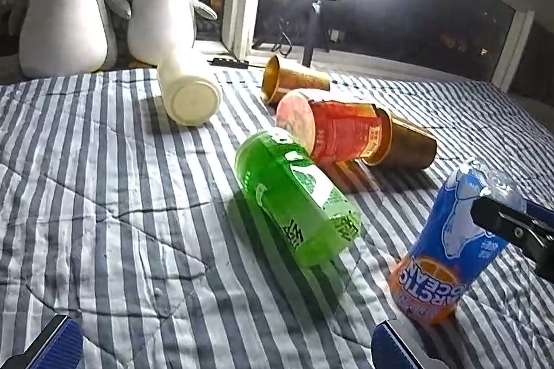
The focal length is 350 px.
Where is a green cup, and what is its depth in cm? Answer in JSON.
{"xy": [275, 169], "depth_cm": 29.1}
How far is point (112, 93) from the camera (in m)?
0.479
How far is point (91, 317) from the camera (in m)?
0.229
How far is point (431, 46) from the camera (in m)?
0.779
